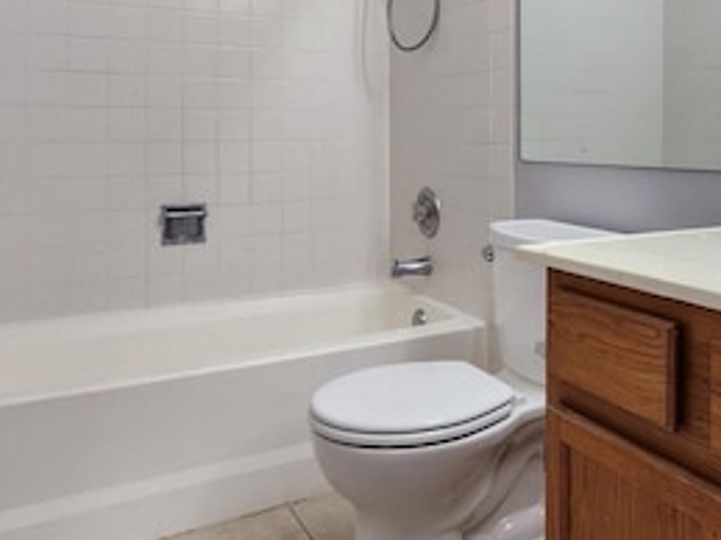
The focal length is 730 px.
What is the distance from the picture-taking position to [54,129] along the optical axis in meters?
2.34

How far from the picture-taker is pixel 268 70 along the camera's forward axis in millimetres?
2507

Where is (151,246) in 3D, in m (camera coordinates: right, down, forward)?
(-0.62, -0.10, 2.48)

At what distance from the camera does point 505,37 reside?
6.36 feet

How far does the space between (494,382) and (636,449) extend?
67cm

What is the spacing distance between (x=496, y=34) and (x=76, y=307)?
1.49 meters

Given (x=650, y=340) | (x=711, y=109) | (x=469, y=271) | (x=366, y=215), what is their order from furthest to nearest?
(x=366, y=215)
(x=469, y=271)
(x=711, y=109)
(x=650, y=340)

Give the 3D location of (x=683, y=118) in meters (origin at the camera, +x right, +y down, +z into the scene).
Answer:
(0.70, -0.32, 1.45)

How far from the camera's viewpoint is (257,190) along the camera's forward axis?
2564 mm

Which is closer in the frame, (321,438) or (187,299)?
(321,438)

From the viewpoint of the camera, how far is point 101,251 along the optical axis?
2440mm

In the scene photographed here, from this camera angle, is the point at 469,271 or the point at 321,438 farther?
the point at 469,271

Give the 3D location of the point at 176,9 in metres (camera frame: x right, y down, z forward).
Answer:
(-0.56, -0.84, 2.37)

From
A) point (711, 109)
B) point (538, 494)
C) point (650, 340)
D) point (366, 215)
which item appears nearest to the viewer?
point (650, 340)

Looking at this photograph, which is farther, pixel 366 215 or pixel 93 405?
pixel 366 215

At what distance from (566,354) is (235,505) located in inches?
49.2

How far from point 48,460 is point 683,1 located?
68.7 inches

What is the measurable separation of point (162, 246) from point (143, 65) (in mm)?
570

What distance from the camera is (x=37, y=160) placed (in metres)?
2.34

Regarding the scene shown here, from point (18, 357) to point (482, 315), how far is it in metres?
1.30

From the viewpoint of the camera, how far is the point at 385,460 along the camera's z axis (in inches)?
55.3

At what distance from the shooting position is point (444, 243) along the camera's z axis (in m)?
2.37

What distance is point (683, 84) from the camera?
4.73 feet
